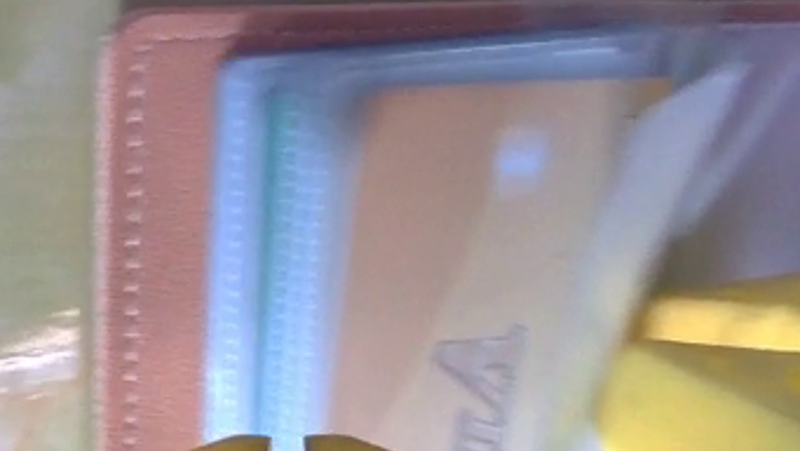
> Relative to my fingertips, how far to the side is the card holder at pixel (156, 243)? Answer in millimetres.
Left by 16 millimeters
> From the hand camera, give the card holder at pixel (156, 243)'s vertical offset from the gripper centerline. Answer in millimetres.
Up by 6 millimeters
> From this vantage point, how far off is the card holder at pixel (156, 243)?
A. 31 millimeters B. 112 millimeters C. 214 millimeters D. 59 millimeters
B. 112 millimeters
